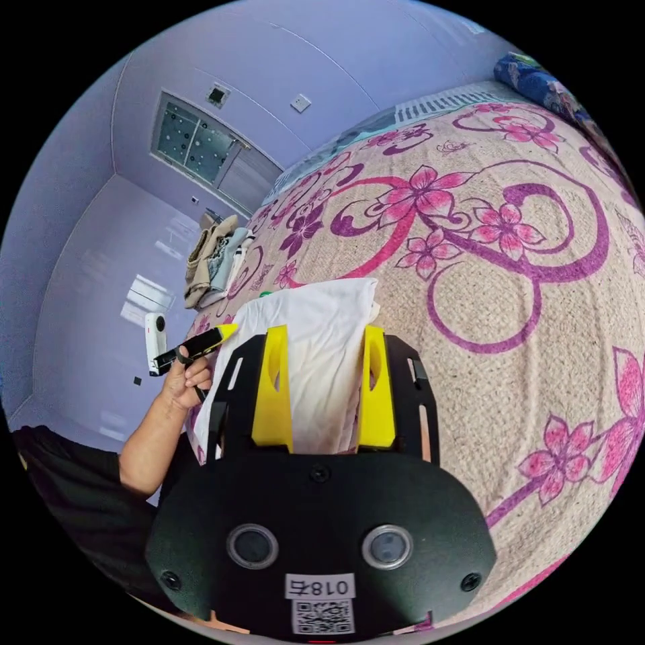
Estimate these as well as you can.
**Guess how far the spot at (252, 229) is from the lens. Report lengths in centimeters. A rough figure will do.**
72

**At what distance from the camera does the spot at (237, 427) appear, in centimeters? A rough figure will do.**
6

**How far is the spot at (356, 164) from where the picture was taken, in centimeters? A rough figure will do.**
33

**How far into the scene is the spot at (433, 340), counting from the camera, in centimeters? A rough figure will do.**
12

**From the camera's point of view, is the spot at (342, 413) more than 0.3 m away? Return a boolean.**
False

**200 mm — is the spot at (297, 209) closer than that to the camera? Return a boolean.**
False

